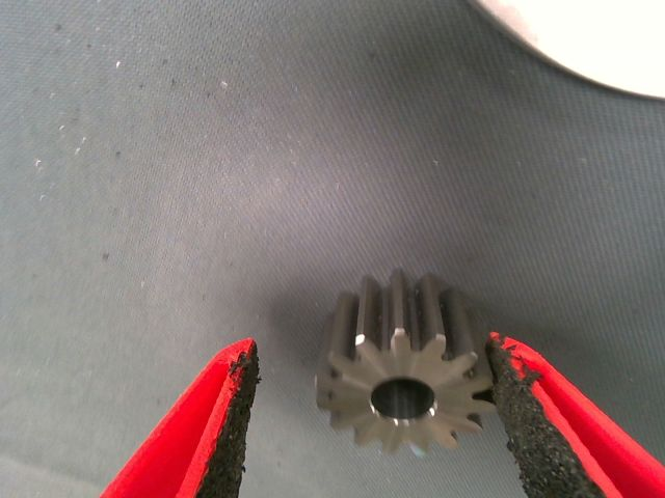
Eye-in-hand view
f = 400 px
Query: distance from camera to the spot at pixel x=353, y=361?
Result: Approximately 8.2 cm
Query: What's the distance to the spot at pixel x=280, y=390 from the camera position?
Result: Approximately 12.8 cm
Query: What depth does the camera see the smaller gear at x=405, y=379 at?
Result: Approximately 8.9 cm
Query: I need to know: is the spot at pixel x=128, y=440 nearer the camera than the spot at pixel x=441, y=299 is?
Result: No
Query: What depth does the camera see the spot at pixel x=269, y=196 at?
Result: Approximately 9.6 cm
Query: Check: the spot at pixel x=413, y=54 nearer than 3 cm to camera?
Result: No
